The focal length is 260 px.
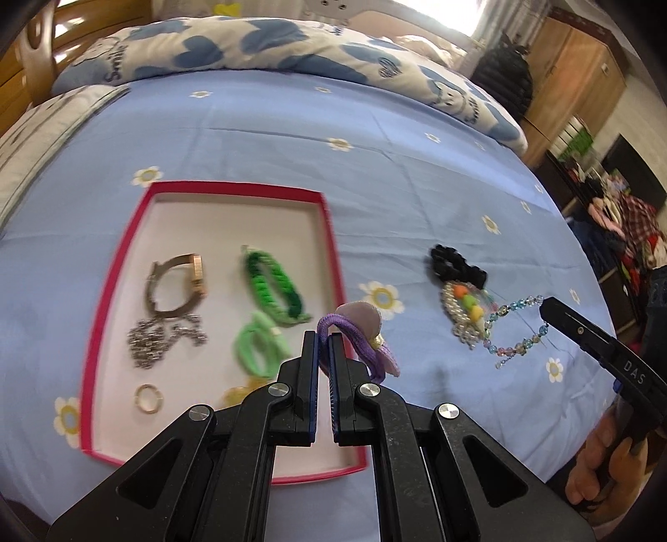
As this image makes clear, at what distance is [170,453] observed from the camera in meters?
0.050

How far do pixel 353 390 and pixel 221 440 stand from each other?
46 mm

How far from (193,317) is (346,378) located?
6.51 inches

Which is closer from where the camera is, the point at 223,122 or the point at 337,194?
the point at 337,194

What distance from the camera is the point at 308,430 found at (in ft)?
0.216

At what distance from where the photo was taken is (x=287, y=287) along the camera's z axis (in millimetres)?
232

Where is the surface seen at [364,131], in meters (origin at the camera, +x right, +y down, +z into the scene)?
(0.088, -0.301, 0.474)

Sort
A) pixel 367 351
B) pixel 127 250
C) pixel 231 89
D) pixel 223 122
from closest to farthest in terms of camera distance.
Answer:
pixel 367 351
pixel 127 250
pixel 223 122
pixel 231 89

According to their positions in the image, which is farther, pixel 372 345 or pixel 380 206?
pixel 380 206

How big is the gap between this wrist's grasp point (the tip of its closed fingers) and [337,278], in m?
0.108

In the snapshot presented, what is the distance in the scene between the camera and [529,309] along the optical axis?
32.4cm

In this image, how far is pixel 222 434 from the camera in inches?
2.45

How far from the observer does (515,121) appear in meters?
0.857

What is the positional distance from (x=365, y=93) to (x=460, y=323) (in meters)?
0.703

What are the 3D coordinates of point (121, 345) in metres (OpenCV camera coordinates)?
(-0.170, 0.060, 0.164)

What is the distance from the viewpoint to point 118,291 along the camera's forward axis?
0.184 m

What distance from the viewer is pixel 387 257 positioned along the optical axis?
11.75 inches

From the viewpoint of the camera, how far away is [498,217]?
1.494 feet

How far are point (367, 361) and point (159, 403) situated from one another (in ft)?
0.525

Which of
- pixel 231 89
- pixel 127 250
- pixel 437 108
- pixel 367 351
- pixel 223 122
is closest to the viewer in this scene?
pixel 367 351

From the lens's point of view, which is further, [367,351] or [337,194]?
[337,194]

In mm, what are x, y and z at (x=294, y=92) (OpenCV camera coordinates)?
(-67, -452, 518)

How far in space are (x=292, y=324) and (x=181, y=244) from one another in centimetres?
14.1

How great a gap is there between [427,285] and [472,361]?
108mm

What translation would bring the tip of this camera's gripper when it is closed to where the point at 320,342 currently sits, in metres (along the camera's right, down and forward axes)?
(0.000, -0.003, -0.013)

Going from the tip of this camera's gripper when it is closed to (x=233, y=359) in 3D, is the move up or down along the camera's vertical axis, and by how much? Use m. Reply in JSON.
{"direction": "down", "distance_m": 0.033}

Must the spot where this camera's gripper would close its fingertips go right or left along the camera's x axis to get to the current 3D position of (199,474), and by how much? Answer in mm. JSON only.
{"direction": "left", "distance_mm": 32}
